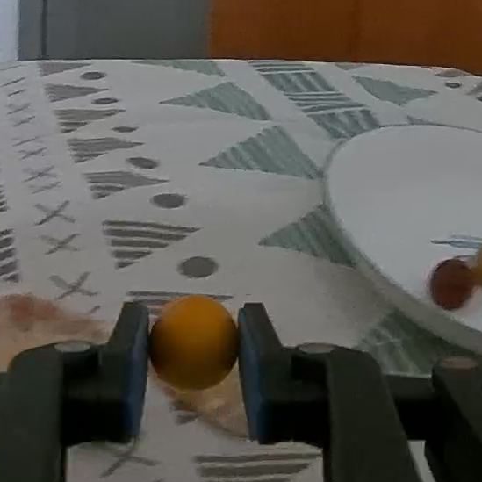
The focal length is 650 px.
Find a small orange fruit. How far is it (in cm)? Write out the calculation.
Location: (196, 332)
Opposite edges: (193, 296), (193, 389)
Size in pixels = 389 − 296 = 93 px
True size ≈ 2.0 cm
Distance from the camera = focal length × true size ÷ size in pixels = 650 × 2.0 ÷ 93 = 14.0 cm
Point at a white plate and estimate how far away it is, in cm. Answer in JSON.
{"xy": [406, 190], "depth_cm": 37.5}
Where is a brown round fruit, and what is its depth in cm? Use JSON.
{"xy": [449, 284], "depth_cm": 29.9}
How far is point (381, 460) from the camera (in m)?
0.069
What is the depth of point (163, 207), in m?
0.349
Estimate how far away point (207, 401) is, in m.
0.241
